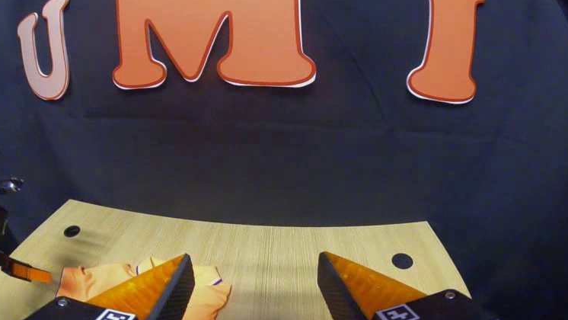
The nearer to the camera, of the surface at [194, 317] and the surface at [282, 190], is the surface at [194, 317].
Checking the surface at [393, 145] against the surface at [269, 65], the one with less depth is the surface at [269, 65].
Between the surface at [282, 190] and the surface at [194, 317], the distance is 13 inches.
